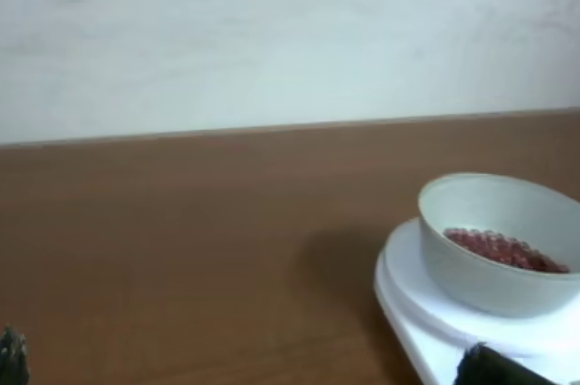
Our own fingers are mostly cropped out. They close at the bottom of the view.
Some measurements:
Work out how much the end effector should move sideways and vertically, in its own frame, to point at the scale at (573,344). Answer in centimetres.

20.7 centimetres to the right and 13.7 centimetres down

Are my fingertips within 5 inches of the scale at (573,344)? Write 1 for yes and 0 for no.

0

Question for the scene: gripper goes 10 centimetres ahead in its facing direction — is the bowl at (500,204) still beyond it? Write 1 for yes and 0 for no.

1

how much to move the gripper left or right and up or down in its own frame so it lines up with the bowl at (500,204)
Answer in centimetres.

19.5 centimetres to the right and 8.5 centimetres down

